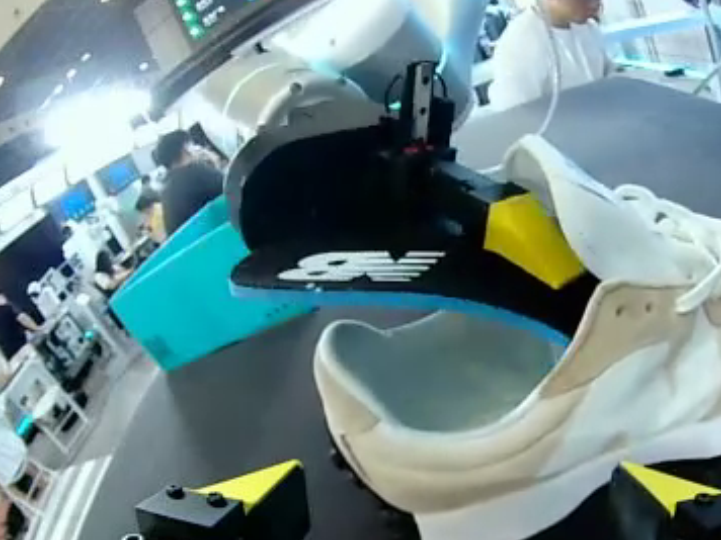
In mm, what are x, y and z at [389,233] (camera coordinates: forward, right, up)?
(195, 13, 17)

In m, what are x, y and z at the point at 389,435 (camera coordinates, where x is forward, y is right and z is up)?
(0.157, 0.010, -0.064)

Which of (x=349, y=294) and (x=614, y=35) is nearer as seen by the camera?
(x=349, y=294)

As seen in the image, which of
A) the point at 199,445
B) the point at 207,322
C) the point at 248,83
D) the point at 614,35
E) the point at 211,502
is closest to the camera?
the point at 211,502

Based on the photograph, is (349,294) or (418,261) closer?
(349,294)

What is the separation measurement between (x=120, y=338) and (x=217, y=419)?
15.825ft

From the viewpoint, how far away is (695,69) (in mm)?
2813

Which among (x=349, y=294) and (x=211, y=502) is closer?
(x=211, y=502)

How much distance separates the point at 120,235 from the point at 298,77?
19.866 ft

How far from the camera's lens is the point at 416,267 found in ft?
0.525

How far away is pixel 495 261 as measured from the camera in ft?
0.542

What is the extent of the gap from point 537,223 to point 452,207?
0.142 ft

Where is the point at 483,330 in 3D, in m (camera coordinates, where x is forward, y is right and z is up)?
(0.208, 0.061, -0.031)

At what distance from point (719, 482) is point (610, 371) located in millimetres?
94

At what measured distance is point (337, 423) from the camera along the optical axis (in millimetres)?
170

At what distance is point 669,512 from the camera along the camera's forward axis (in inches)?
2.20

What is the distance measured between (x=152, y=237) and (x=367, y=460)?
5324 millimetres

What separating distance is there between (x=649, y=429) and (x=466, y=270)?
10.0 cm

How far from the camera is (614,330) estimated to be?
0.129 m

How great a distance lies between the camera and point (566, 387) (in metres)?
0.135

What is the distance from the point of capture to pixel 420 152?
197 millimetres

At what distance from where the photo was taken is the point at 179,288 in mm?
512

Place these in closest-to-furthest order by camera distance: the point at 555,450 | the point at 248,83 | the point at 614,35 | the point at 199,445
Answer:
1. the point at 555,450
2. the point at 248,83
3. the point at 199,445
4. the point at 614,35
